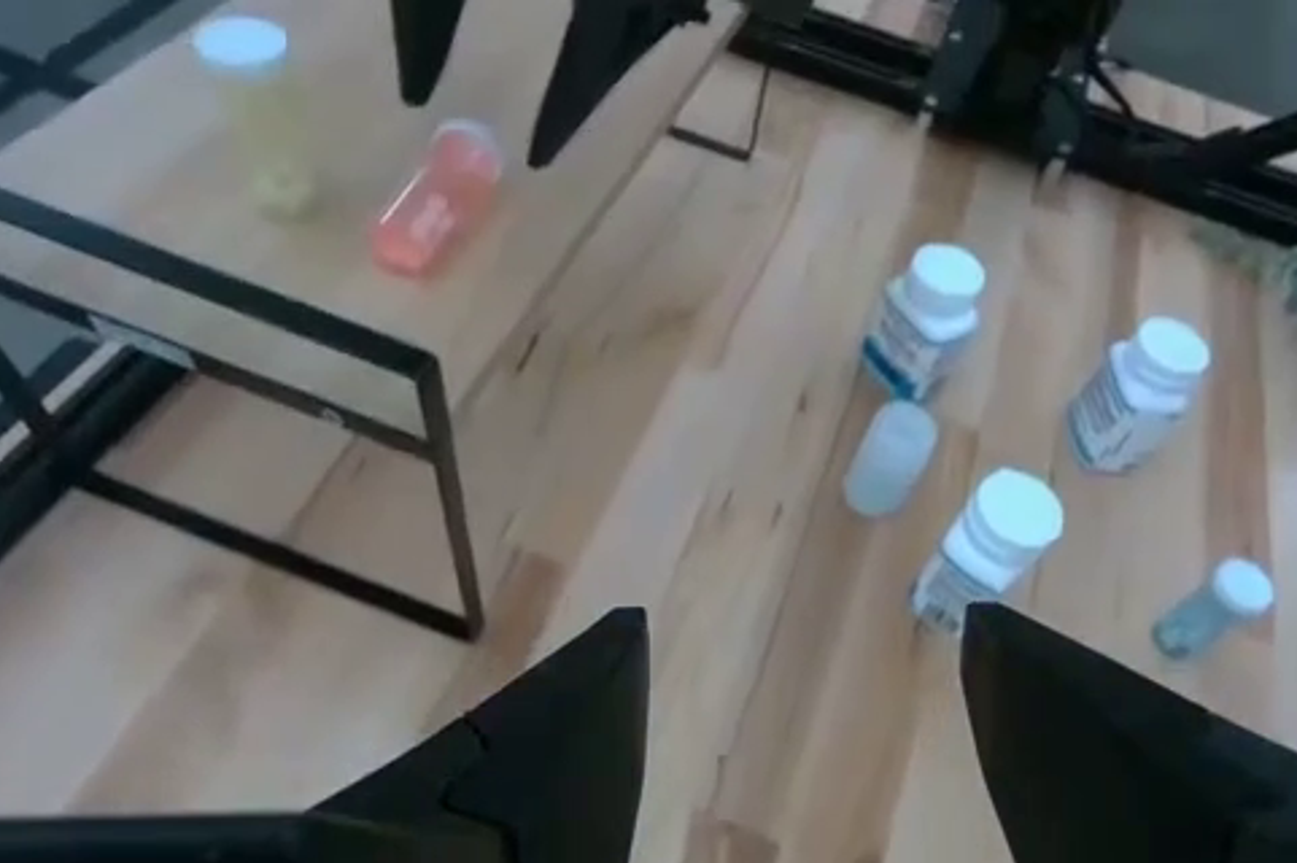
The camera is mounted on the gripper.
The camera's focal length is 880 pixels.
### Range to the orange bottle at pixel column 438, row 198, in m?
about 0.326 m

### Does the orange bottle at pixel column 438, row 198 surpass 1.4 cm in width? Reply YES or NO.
YES

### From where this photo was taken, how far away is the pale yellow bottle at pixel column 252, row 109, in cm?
about 27.9 cm

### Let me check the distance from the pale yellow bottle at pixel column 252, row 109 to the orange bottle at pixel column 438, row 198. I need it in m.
about 0.066 m

